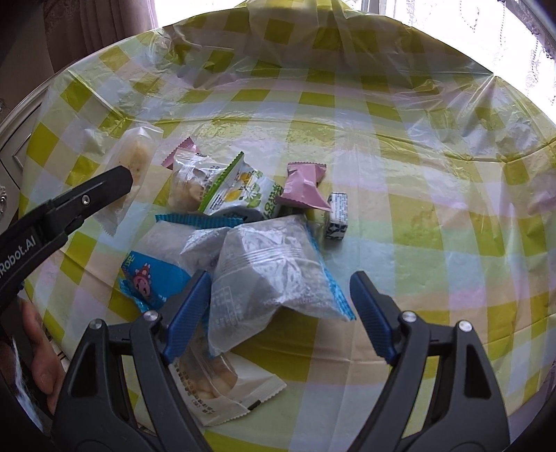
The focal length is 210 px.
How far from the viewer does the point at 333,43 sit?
322 millimetres

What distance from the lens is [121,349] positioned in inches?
2.02

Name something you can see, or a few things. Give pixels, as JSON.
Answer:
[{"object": "clear bag", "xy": [271, 271]}]

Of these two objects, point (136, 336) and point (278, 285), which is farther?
point (278, 285)

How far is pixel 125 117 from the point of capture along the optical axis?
0.279 metres

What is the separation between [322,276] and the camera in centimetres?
10.0

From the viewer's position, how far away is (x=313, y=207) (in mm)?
141

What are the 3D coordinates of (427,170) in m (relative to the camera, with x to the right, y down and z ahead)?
(0.177, -0.056, 0.209)

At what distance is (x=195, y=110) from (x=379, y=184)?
297 millimetres

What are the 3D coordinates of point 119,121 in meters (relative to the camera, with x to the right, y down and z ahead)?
(-0.288, -0.169, 0.271)

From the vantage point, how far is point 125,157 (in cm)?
11.1

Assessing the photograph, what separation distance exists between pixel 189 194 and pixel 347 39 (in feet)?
1.412

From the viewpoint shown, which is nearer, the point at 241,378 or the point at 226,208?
the point at 241,378

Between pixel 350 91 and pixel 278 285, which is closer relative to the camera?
pixel 278 285

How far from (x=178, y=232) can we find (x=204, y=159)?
6.9cm

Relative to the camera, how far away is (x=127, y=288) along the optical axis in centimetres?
10.9

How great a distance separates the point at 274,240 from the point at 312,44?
0.436 m

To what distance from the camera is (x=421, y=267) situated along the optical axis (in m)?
0.144
